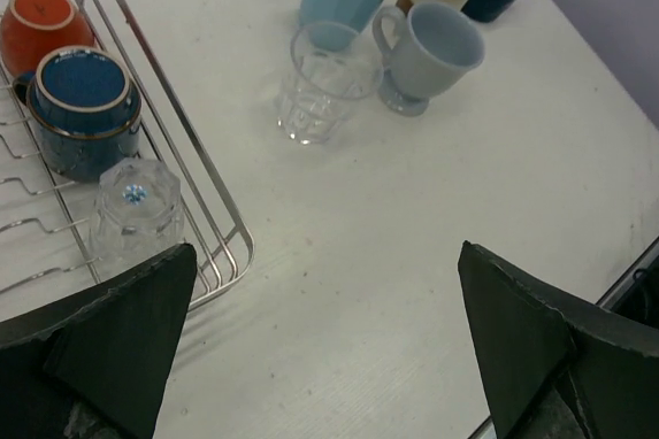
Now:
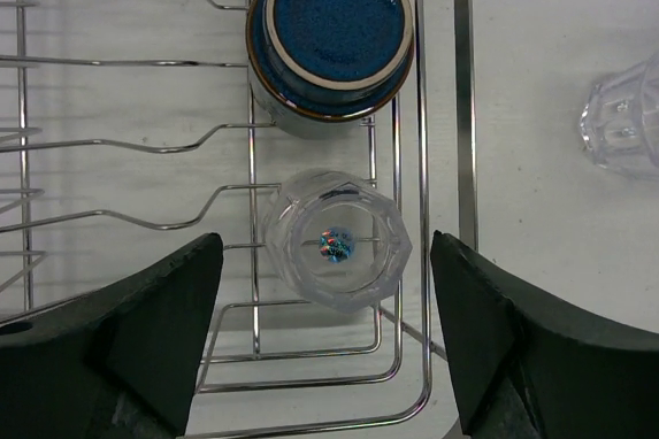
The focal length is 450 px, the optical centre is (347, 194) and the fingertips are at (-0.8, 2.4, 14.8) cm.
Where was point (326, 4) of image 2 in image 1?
[73, 74]
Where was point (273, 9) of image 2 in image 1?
[42, 84]
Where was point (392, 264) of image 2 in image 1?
[173, 195]
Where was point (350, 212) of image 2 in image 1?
[133, 171]
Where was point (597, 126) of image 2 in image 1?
[290, 123]
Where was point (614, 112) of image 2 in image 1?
[291, 109]
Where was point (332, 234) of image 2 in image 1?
[128, 188]
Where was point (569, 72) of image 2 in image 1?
[261, 100]
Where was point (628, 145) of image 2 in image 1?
[304, 121]
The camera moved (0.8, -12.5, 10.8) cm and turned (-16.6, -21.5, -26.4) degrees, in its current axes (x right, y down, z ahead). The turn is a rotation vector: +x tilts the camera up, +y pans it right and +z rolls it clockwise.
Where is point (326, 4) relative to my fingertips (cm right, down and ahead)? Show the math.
In image 1: (73, 74)
Lens distortion: small
Corrected for the turn = (73, 74) rotated by (16.6, 21.5, 26.4) degrees = (351, -134)
Parallax in y = -134 - 4 = -138 px
Pixels from centre = -134 - 194 = -328 px
Depth = (focal length * move down - pixels from centre * move ahead) / parallax = (450 * (-12.5) - (-328) * 10.8) / (-138) = (-5625 - (-3542.4)) / (-138) = -2082.6 / (-138) = 15.1 cm
Right of the camera = (x - centre x) * depth / focal length = (326 - 347) * 15.1 / 450 = -0.7 cm
Down from the camera = (y - centre y) * depth / focal length = (4 - 194) * 15.1 / 450 = -6.4 cm
From the fingertips = (right, down, depth) - fingertips = (-0.7, -6.4, 15.1) - (-0.8, 2.4, 14.8) = (0.1, -8.8, 0.3) cm
Is that point where the fingertips would close? no
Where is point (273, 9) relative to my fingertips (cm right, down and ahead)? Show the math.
In image 1: (42, 84)
Lens distortion: small
Corrected for the turn = (42, 84) rotated by (16.6, 21.5, 26.4) degrees = (321, -131)
Parallax in y = -131 - 9 = -140 px
Pixels from centre = -131 - 194 = -325 px
Depth = (focal length * move down - pixels from centre * move ahead) / parallax = (450 * (-12.5) - (-325) * 10.8) / (-140) = (-5625 - (-3510)) / (-140) = -2115 / (-140) = 15.1 cm
Right of the camera = (x - centre x) * depth / focal length = (273 - 347) * 15.1 / 450 = -2.5 cm
Down from the camera = (y - centre y) * depth / focal length = (9 - 194) * 15.1 / 450 = -6.2 cm
From the fingertips = (right, down, depth) - fingertips = (-2.5, -6.2, 15.1) - (-0.8, 2.4, 14.8) = (-1.7, -8.6, 0.3) cm
Is that point where the fingertips would close? no
